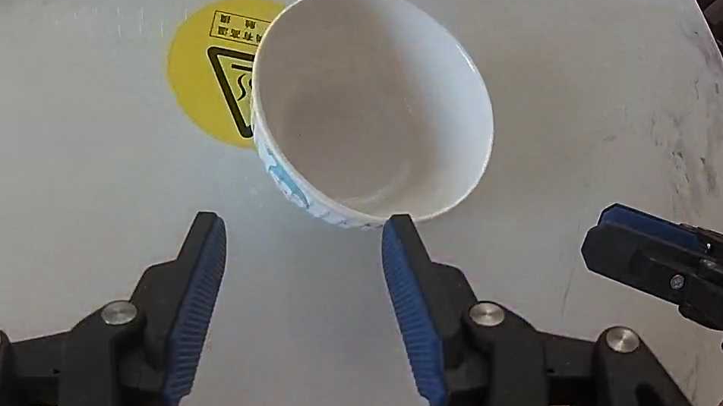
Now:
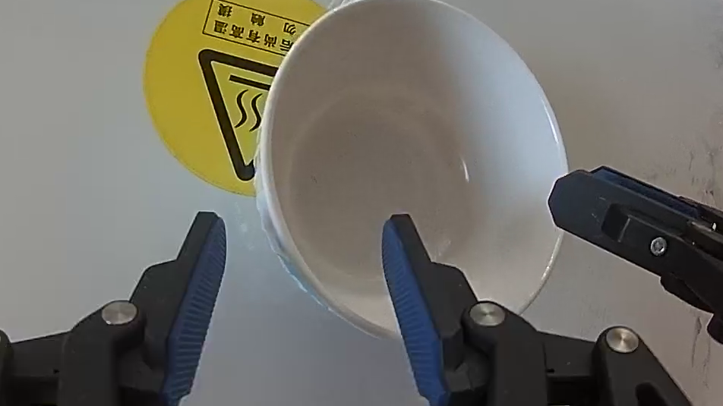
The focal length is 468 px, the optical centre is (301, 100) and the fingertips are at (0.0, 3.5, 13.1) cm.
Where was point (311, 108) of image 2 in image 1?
[286, 82]
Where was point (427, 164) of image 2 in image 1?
[384, 120]
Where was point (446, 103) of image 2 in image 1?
[394, 71]
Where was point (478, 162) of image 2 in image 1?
[425, 118]
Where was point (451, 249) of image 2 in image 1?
[409, 183]
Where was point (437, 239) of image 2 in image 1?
[399, 176]
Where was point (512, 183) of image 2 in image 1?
[454, 135]
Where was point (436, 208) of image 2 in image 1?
[396, 154]
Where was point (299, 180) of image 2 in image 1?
[287, 137]
